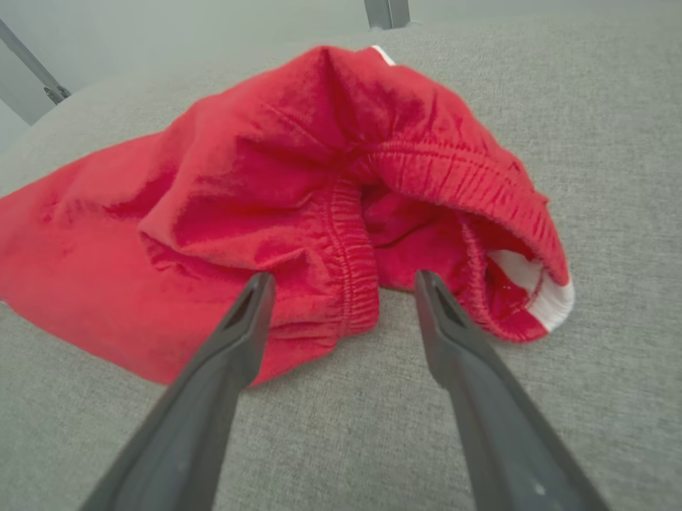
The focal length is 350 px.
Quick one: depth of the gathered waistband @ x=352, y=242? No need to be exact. 5 inches
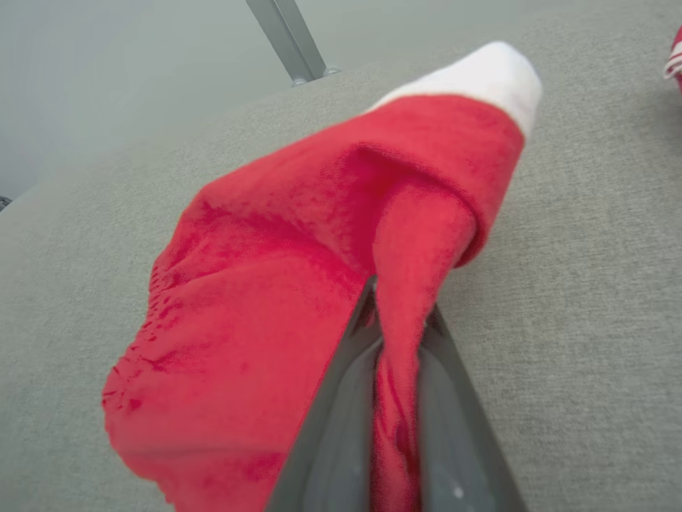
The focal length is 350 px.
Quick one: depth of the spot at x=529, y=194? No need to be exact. 6 inches
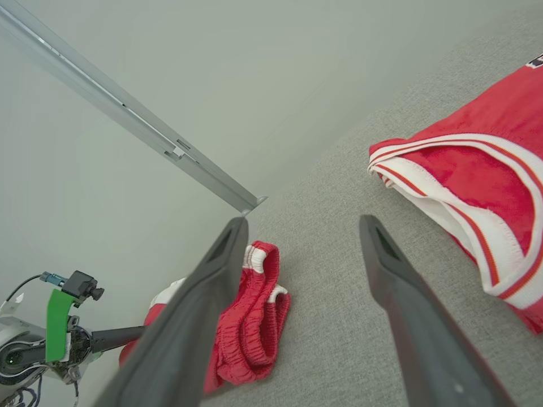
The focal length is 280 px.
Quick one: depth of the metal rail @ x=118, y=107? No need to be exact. 26 inches
